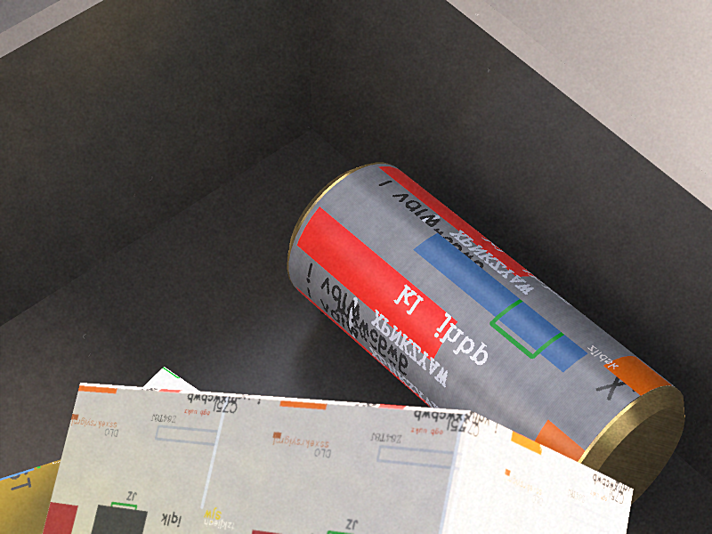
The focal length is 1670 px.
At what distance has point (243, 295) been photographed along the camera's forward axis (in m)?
0.587

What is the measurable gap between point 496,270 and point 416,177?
0.272 ft

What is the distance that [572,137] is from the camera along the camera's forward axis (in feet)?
1.625

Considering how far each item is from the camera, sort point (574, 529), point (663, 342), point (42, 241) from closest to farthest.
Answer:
point (574, 529) < point (663, 342) < point (42, 241)

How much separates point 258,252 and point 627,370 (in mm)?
163

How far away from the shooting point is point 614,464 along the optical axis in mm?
484

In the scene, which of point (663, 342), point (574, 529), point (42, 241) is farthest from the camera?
point (42, 241)

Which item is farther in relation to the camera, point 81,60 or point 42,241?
point 42,241

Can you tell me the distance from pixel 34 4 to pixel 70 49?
175 mm

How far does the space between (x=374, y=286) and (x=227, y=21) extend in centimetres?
10.7

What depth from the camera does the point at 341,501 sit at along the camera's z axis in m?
0.362

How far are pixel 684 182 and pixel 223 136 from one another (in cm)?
19.4

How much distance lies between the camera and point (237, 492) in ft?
1.249

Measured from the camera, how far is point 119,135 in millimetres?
557

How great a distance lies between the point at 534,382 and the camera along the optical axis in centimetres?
48.9

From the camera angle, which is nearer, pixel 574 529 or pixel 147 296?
pixel 574 529

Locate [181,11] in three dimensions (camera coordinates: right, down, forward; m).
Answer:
(-0.056, -0.082, 0.538)

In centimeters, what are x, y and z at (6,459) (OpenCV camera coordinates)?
(-11.5, 6.3, 54.7)

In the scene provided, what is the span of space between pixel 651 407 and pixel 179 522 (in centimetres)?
15.9

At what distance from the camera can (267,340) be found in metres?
0.576

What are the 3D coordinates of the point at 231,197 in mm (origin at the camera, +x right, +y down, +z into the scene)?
(-46, -26, 614)

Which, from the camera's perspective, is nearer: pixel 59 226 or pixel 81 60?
pixel 81 60

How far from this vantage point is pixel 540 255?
0.549m
